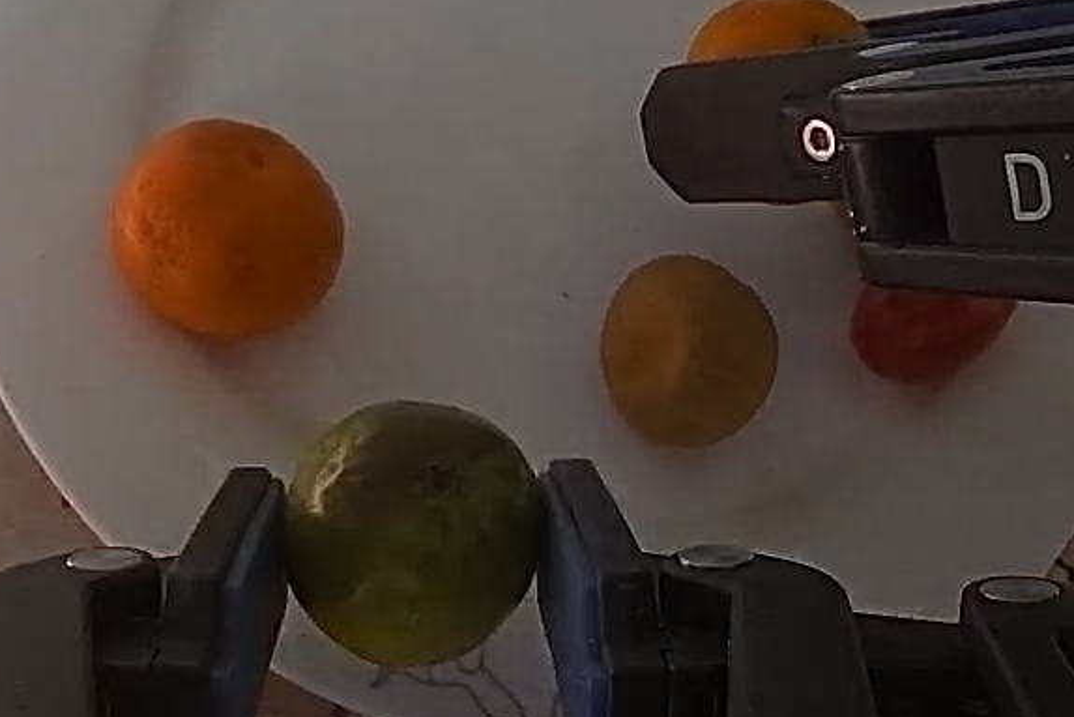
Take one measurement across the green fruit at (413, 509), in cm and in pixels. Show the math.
Physical span ~ 2.7 cm
Edge pixels: (413, 403), (413, 667)
Span in the image = 667 - 403 = 264 px
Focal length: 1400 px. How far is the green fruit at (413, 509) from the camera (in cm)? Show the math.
Depth = focal length * physical span / span in the image = 1400 * 2.7 / 264 = 14.3 cm
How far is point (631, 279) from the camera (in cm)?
20.3
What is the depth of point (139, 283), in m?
0.194
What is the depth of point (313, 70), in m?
0.235
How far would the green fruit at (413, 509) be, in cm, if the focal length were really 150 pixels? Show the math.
Depth = focal length * physical span / span in the image = 150 * 2.7 / 264 = 1.5 cm
